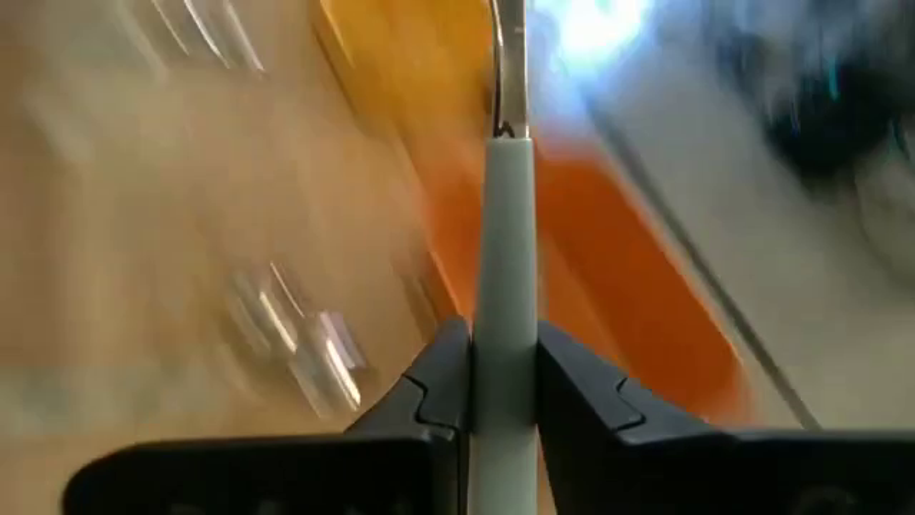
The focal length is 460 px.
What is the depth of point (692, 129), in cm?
228.9
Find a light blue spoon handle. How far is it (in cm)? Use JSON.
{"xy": [503, 464], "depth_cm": 8.4}
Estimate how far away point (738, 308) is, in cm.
168.8
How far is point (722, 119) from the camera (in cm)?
244.7
